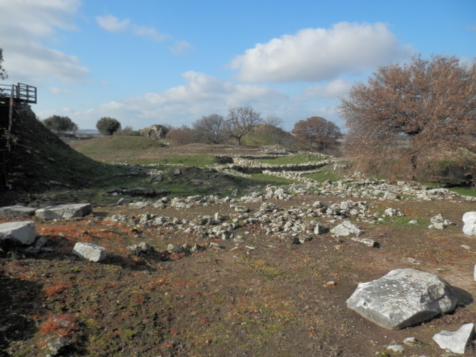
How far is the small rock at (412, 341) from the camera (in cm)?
496.5
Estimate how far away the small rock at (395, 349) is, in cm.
482.8
